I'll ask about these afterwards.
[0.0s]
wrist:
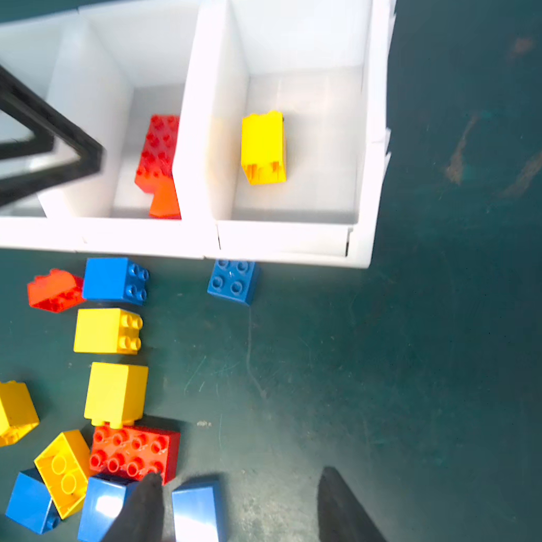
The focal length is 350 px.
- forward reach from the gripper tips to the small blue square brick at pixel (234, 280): 184 mm.
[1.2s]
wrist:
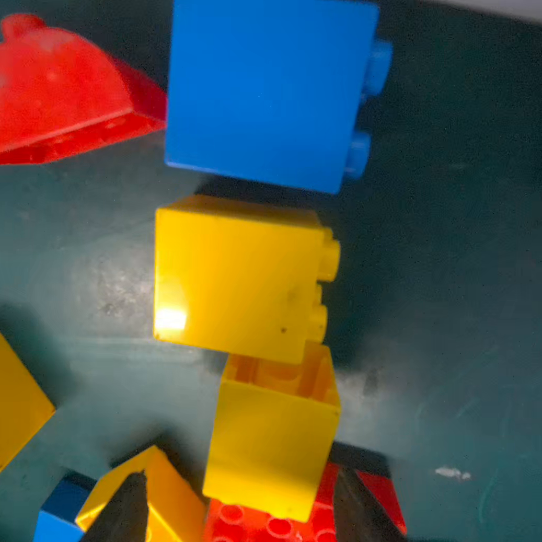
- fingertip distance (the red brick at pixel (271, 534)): 43 mm.
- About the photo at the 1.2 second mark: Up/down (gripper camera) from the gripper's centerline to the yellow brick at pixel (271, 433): Up.
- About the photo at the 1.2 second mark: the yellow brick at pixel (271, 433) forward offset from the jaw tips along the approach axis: 9 mm.
